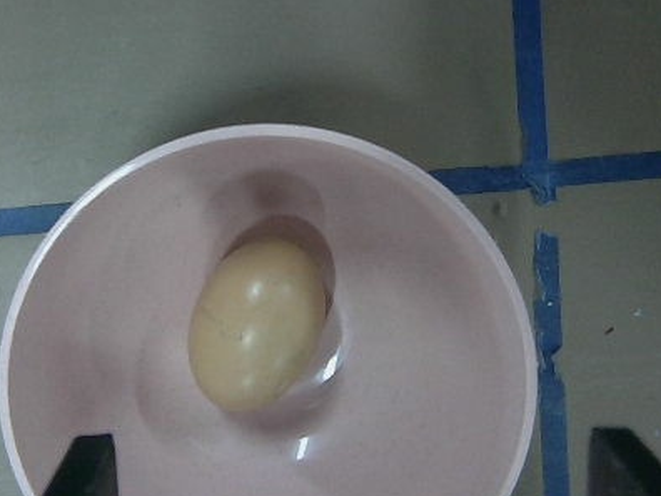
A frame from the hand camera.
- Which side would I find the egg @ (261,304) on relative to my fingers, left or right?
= left
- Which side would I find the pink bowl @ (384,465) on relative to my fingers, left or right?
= right
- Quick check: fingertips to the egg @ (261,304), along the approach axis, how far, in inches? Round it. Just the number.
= 3
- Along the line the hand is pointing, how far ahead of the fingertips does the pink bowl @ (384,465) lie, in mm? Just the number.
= 83
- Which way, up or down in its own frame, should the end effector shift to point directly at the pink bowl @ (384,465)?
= down
